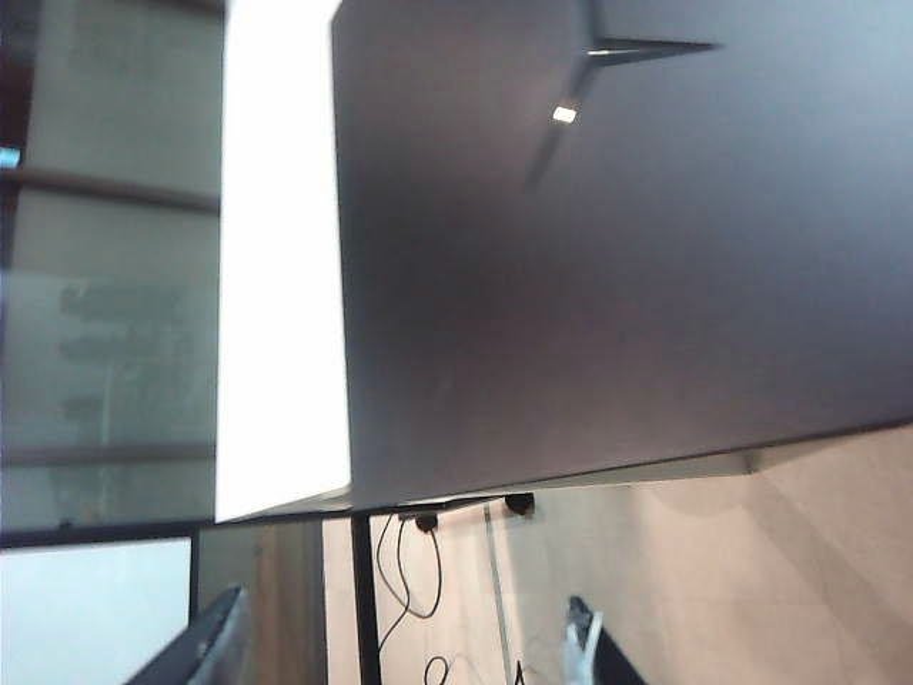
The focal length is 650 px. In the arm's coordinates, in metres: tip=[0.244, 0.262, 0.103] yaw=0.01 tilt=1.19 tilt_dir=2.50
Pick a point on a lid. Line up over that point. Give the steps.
Lid: at (614, 273)
Where the gripper would land: (705, 551)
Offset right in the image ≈ -0.026 m
Offset up in the image ≈ 0.055 m
Image right, in the arm's axes = (cos(yaw), sin(yaw)) = (cos(0.01), sin(0.01)) = (1.000, 0.010)
Image up, in the arm's axes = (-sin(yaw), cos(yaw)) = (-0.010, 1.000)
Move = offset right × image right + offset up × image up = -0.026 × (1.000, 0.010) + 0.055 × (-0.010, 1.000) = (-0.027, 0.055) m
New position = tip + move = (0.244, 0.262) + (-0.027, 0.055) = (0.217, 0.317) m
Distance to move = √((-0.027)² + 0.055²) = 0.061 m
Already lined up (within 0.02 m)? 0.061 ≥ 0.02, so no
